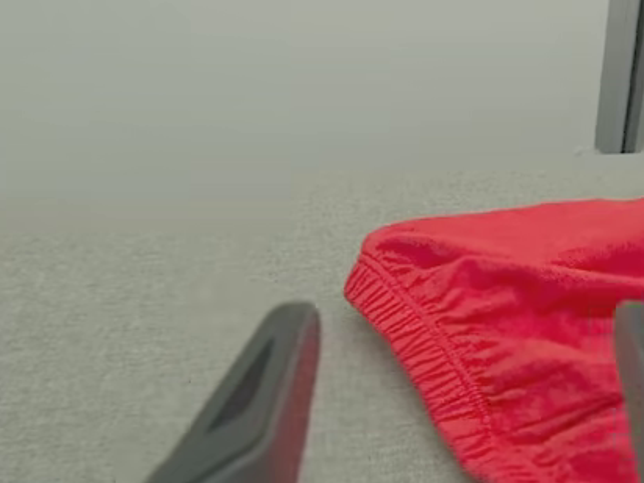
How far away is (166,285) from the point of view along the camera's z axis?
1.147 ft

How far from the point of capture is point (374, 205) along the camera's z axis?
0.402 m

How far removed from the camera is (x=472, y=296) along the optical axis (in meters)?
0.267

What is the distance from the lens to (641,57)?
0.703m

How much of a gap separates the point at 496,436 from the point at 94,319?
17.7 centimetres

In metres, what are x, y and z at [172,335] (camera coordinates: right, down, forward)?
(-0.056, 0.036, 0.312)

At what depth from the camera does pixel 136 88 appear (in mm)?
748

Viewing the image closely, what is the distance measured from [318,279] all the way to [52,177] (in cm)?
52.9

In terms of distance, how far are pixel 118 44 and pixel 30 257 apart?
38.4 centimetres

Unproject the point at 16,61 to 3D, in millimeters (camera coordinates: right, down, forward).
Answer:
(-260, -157, 743)

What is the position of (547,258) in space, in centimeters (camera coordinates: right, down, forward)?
(8.1, 0.6, 26.9)

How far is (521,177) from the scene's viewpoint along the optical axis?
0.422 meters

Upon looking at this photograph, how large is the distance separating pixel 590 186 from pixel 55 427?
27.6 cm

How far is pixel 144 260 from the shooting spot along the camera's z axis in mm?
372

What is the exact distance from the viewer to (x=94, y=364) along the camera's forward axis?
0.993 feet

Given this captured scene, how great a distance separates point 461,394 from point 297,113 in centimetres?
53.8

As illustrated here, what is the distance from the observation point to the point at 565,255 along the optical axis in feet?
0.892

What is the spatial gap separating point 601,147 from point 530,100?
0.091m
